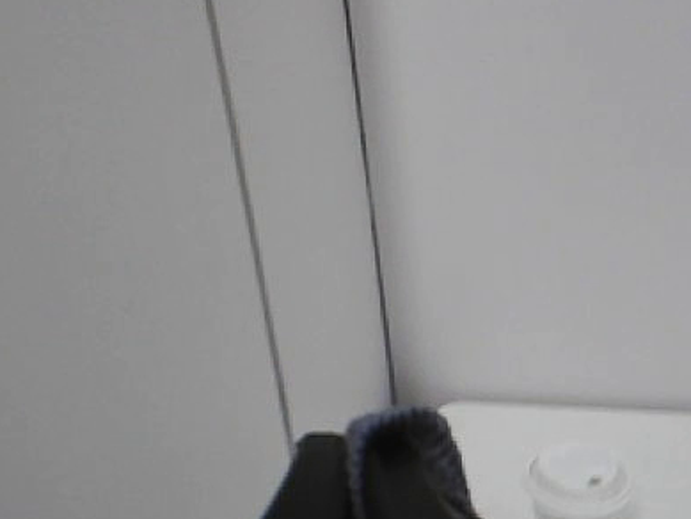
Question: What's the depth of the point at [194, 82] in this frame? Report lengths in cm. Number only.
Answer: 53.7

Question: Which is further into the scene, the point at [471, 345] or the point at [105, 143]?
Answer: point at [471, 345]

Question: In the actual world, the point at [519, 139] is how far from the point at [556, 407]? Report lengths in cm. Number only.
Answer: 34.2

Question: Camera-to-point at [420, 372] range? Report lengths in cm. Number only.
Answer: 112.2

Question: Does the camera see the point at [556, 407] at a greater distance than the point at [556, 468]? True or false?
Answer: True

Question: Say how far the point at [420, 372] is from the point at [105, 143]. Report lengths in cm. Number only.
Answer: 74.4

